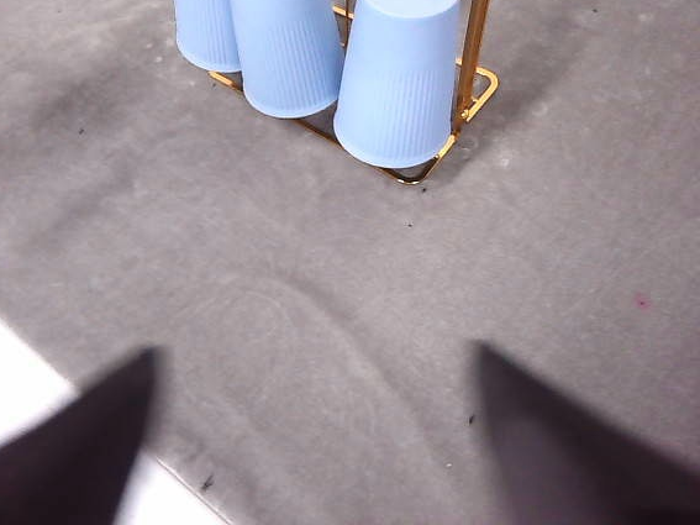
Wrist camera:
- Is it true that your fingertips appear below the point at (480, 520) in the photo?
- No.
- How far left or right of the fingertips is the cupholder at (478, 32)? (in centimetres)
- 10.5 centimetres right, approximately.
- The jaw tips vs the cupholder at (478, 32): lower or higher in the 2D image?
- In the 2D image, the jaw tips appear lower than the cupholder at (478, 32).
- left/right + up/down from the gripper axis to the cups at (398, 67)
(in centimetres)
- Shift 4.7 centimetres right and 4.2 centimetres up.
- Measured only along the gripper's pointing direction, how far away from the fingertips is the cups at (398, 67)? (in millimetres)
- Close to 225 millimetres.
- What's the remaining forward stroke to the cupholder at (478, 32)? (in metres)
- Roughly 0.277 metres ahead of the tips.
